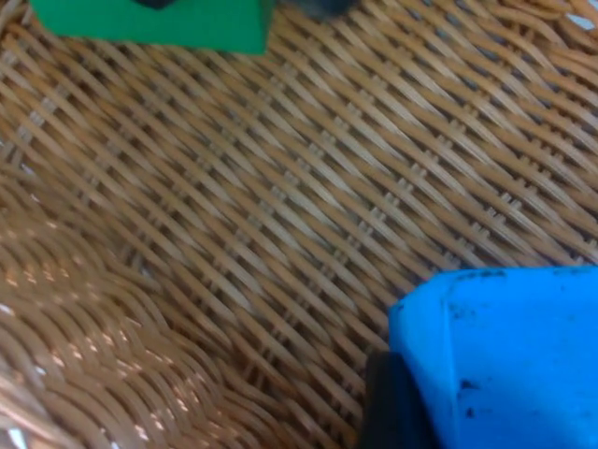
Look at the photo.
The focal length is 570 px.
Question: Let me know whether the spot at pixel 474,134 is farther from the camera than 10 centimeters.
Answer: Yes

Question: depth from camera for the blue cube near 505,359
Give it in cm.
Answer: Its depth is about 9 centimeters.

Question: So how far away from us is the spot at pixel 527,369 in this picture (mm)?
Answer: Depth: 86 millimeters.

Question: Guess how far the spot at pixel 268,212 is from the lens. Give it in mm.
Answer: 162 millimeters or so.

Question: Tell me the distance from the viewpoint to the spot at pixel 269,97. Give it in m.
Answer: Looks like 0.17 meters.

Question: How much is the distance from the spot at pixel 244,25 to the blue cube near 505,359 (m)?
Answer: Approximately 0.08 meters.

